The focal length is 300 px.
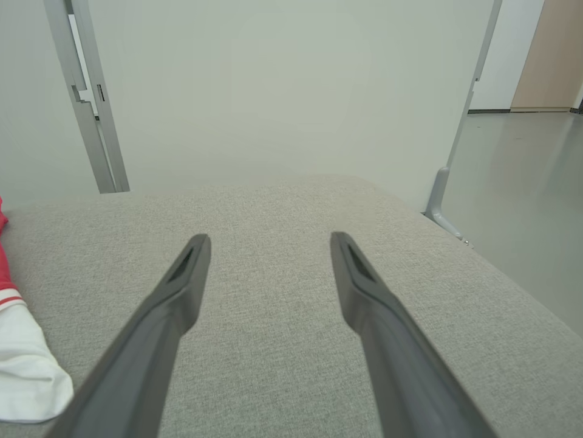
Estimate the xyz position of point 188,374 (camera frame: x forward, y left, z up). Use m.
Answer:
(0.209, 0.074, -0.112)

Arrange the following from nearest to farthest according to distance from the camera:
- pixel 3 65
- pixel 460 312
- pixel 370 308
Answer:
pixel 370 308
pixel 460 312
pixel 3 65

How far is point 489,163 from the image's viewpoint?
7.747ft

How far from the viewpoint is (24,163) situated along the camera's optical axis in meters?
0.64

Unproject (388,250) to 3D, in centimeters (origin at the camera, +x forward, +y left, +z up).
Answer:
(35.9, -11.0, -3.7)

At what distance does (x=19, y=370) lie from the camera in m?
0.18

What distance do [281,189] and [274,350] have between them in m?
0.29

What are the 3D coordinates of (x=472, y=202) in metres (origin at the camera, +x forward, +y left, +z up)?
(1.849, -1.043, 0.097)

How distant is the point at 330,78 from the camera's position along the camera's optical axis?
2.508 ft

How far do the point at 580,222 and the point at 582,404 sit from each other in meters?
2.03

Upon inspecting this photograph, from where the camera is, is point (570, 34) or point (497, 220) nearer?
point (497, 220)

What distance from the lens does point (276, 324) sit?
0.25m

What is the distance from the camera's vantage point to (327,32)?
71.0 centimetres

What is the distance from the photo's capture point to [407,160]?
95.8 cm

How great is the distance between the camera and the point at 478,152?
255.3cm

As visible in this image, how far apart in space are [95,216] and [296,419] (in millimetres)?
345

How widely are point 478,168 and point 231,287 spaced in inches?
97.37

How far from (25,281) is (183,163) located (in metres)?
0.54

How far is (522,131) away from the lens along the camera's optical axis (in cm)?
312.4

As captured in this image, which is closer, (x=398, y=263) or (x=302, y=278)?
(x=302, y=278)

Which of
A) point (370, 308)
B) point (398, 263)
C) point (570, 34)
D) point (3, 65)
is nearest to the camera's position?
point (370, 308)

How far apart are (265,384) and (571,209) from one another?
232.2cm

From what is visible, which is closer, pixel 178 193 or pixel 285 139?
pixel 178 193
